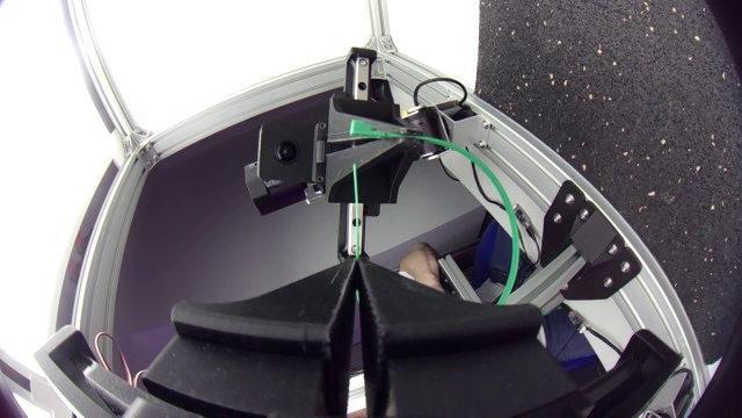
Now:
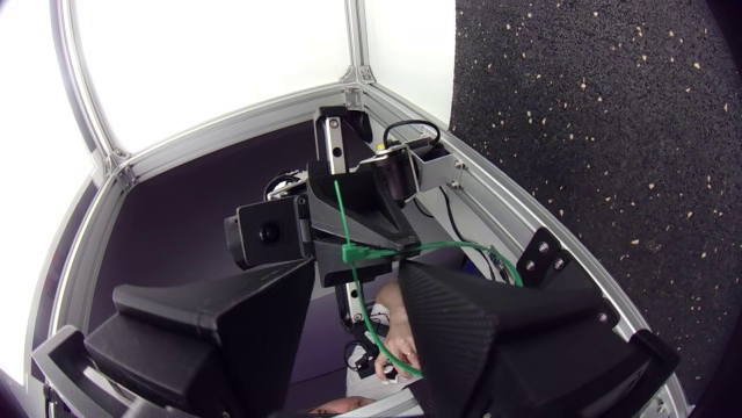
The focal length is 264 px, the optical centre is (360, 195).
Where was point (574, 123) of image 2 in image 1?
[592, 85]
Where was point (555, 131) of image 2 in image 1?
[576, 92]
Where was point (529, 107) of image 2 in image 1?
[551, 70]
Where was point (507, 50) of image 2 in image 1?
[529, 19]
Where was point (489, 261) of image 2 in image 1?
[515, 219]
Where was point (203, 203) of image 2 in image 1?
[220, 181]
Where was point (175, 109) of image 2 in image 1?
[196, 84]
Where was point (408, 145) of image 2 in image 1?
[437, 106]
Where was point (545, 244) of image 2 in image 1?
[571, 196]
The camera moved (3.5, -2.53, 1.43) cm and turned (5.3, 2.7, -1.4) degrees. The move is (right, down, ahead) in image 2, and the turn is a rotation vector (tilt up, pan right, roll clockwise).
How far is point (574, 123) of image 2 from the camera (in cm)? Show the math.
Same point in image 1: (592, 85)
Lens distortion: too large to triangulate
Depth ≈ 19.5 cm
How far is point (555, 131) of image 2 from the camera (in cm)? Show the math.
Same point in image 1: (576, 92)
Lens distortion: too large to triangulate
Depth ≈ 22.3 cm
